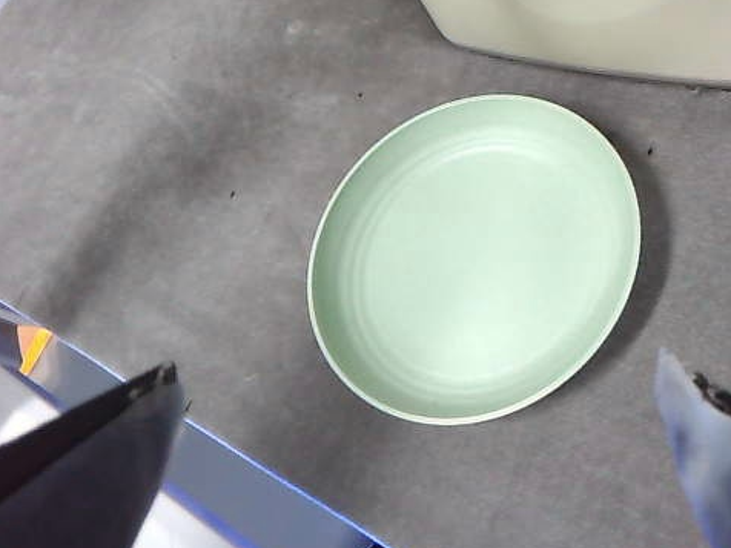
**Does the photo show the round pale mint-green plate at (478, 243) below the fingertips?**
No.

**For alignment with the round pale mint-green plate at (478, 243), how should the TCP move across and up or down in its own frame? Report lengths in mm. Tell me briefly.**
It's 31 mm right and 71 mm down.

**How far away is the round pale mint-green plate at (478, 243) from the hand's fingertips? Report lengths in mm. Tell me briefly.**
274 mm, roughly.

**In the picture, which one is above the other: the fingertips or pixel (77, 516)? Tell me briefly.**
The fingertips appear above pixel (77, 516) in the picture.

